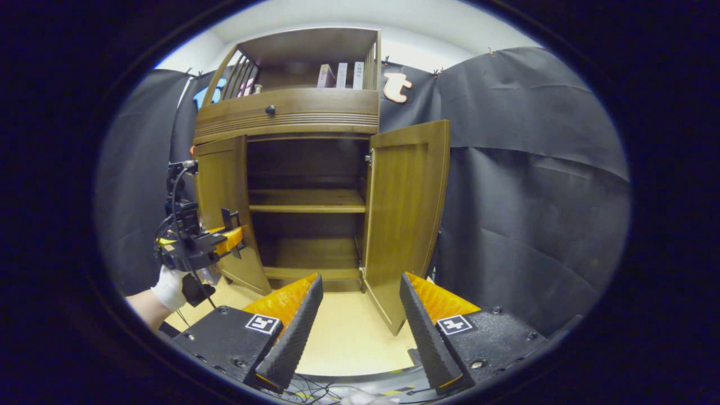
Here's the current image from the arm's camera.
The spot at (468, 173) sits 0.834 metres from the camera.
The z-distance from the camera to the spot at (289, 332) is 0.065 metres.
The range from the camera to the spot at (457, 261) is 0.937 metres.
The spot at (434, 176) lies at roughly 0.216 metres from the camera.
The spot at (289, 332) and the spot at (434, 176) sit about 0.232 metres from each other.
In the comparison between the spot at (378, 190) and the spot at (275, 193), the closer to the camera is the spot at (378, 190).
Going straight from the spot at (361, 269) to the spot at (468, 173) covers 0.778 metres.
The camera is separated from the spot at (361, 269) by 0.573 metres.
